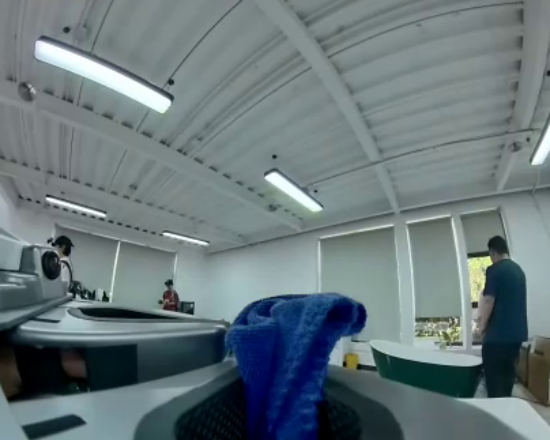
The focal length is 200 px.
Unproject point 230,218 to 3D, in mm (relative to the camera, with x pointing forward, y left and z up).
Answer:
(4449, 955, 40)

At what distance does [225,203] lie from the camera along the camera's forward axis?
12.651 feet

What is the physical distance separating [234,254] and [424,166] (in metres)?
4.62

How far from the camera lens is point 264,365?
6.8cm

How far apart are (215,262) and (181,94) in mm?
4605

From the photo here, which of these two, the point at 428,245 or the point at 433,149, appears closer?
the point at 433,149

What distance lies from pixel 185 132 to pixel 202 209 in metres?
2.01

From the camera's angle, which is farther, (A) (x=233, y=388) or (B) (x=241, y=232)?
(B) (x=241, y=232)

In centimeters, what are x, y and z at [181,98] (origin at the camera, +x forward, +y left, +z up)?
(185.4, 89.1, 121.3)

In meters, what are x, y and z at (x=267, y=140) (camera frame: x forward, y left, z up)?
(2.412, 0.086, 0.927)

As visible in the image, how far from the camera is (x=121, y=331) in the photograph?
6.5cm

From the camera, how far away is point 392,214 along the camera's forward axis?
358.1 cm

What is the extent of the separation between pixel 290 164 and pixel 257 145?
0.53 m

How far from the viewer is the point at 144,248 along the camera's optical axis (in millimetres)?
4722

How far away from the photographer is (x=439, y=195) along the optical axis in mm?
2956

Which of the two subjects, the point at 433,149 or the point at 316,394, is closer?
the point at 316,394

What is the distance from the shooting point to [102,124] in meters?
1.81

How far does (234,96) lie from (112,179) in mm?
2552

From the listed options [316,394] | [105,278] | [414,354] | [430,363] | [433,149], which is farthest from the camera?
[105,278]

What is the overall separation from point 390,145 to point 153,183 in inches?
135.89

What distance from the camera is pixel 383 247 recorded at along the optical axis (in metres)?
3.52

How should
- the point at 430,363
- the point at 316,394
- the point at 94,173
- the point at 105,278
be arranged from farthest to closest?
1. the point at 105,278
2. the point at 94,173
3. the point at 430,363
4. the point at 316,394

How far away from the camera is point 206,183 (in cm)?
280.5
